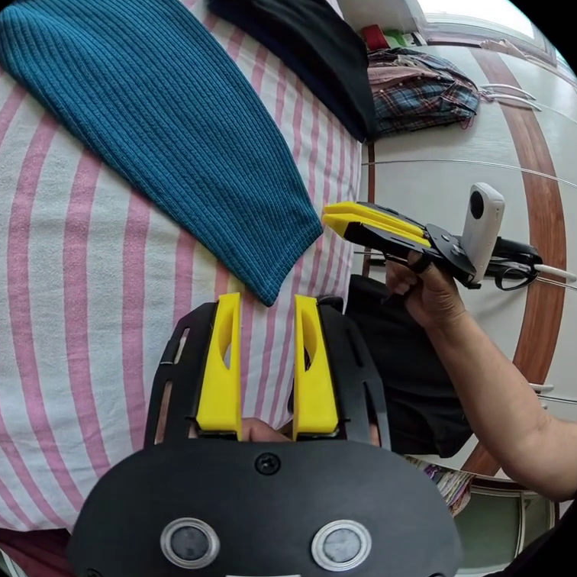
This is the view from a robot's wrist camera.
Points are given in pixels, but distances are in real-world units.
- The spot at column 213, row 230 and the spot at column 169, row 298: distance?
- 0.07 m
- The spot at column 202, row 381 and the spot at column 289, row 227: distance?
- 0.22 m
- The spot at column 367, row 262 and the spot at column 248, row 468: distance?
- 0.98 m
